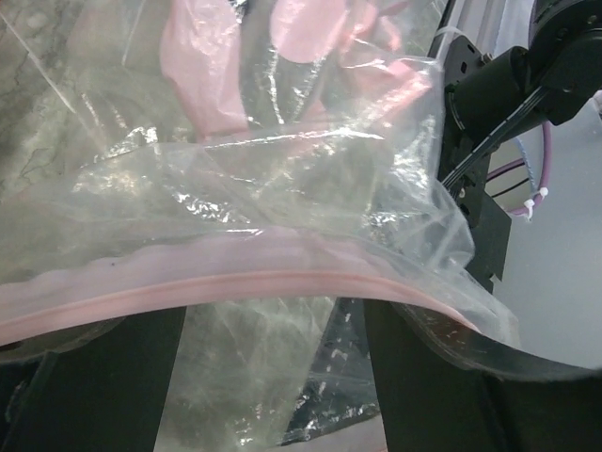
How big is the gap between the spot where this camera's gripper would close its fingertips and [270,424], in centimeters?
8.9

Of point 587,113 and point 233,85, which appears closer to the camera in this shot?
point 233,85

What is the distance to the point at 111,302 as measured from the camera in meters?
0.099

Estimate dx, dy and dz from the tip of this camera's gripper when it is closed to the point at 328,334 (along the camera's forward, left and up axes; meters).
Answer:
(0.077, -0.025, -0.042)

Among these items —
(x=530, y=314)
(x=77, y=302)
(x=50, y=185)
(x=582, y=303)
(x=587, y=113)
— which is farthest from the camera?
(x=587, y=113)

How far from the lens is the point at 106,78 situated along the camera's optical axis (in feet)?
0.654

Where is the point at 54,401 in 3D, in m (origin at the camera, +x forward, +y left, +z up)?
(0.065, 0.040, -0.029)

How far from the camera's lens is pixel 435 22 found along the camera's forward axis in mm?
398

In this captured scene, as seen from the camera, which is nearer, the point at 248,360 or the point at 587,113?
the point at 248,360

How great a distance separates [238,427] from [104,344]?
0.124m

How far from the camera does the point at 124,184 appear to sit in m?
0.185

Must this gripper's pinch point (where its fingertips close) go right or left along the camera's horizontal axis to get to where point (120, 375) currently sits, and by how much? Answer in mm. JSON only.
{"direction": "left", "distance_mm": 31}

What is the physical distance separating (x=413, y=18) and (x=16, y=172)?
1.146 ft

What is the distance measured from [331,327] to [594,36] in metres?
0.224

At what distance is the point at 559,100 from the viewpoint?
0.897 feet

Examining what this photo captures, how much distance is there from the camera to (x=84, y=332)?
8.3cm

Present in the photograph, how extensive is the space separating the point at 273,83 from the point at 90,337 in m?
0.194

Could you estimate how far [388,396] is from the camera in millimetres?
108

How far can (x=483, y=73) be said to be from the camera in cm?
31.5

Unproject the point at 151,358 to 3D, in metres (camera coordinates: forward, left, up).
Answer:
(0.110, 0.041, -0.036)

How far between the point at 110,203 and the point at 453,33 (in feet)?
1.213

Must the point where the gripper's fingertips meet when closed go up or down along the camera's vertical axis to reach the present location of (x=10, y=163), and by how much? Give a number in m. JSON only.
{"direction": "up", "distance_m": 0.045}

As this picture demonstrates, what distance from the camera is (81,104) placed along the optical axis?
189 mm

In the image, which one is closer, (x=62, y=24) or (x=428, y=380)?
(x=428, y=380)

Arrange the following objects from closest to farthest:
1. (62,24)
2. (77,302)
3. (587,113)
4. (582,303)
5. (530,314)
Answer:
(77,302)
(62,24)
(530,314)
(582,303)
(587,113)

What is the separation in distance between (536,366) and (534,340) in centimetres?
31.0

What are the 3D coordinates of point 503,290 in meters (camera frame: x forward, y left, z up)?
(0.321, -0.159, -0.051)
